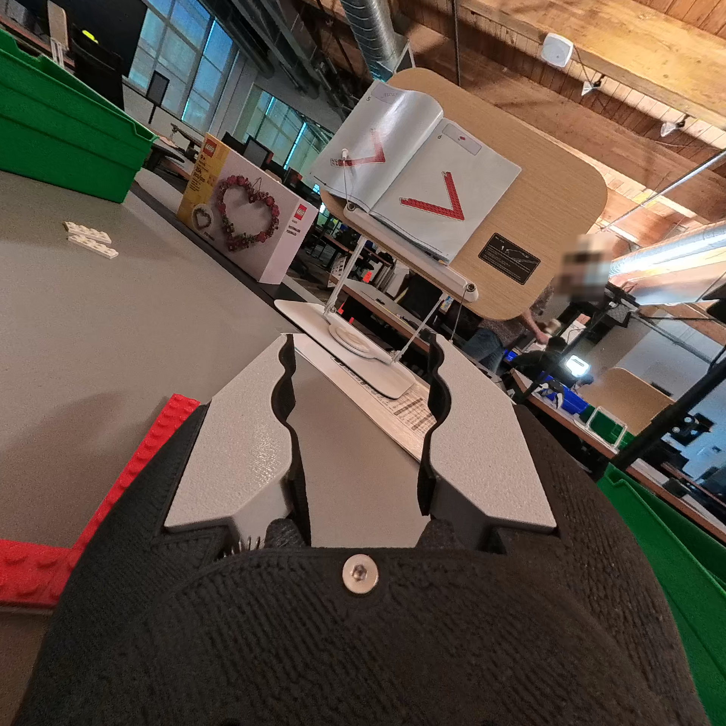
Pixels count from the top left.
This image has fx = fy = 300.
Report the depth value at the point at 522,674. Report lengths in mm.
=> approx. 40mm
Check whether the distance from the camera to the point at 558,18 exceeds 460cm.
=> nope
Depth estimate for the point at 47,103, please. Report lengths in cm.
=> approx. 29.5cm
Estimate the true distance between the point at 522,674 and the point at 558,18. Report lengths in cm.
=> approx. 405.6cm
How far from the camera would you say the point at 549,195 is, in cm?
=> approx. 39.5cm
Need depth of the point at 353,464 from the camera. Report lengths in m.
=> approx. 0.241m
